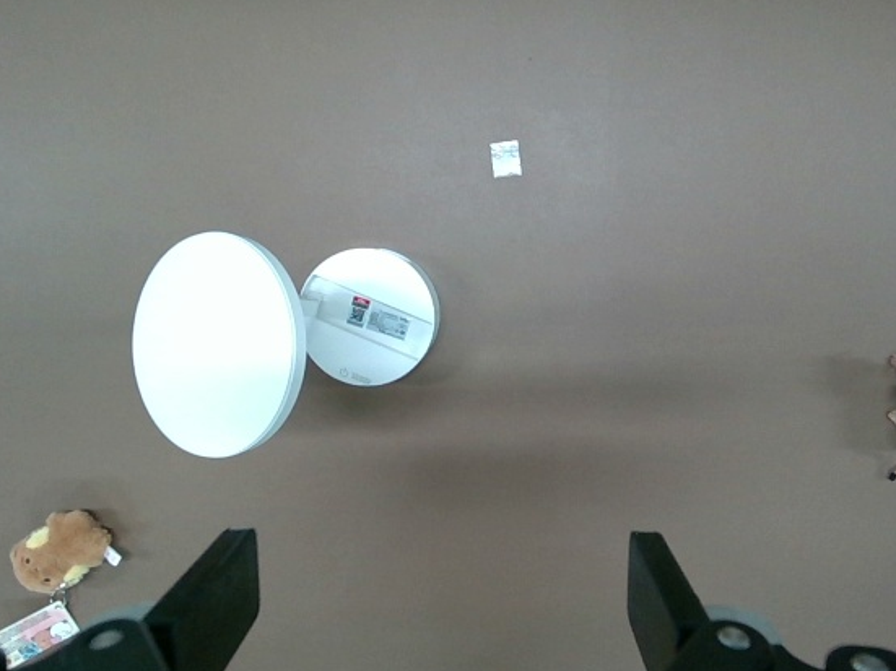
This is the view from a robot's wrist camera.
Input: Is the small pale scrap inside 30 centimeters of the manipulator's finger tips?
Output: nope
